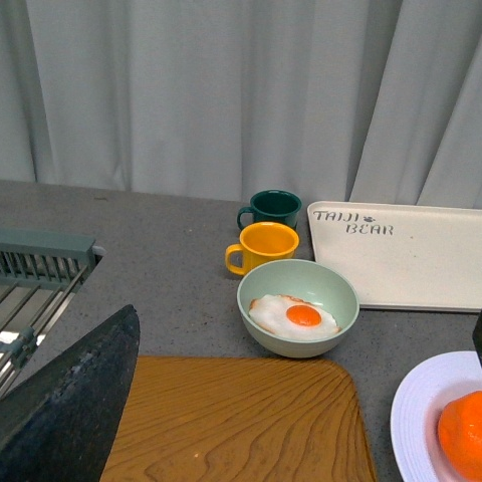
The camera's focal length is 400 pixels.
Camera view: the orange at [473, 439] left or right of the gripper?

right

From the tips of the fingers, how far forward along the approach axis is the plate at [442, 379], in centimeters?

approx. 20 centimeters

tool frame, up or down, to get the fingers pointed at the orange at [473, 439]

down

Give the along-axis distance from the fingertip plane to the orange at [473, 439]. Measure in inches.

approx. 5 inches

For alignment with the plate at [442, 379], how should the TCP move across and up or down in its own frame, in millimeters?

right 165 millimeters and down 245 millimeters

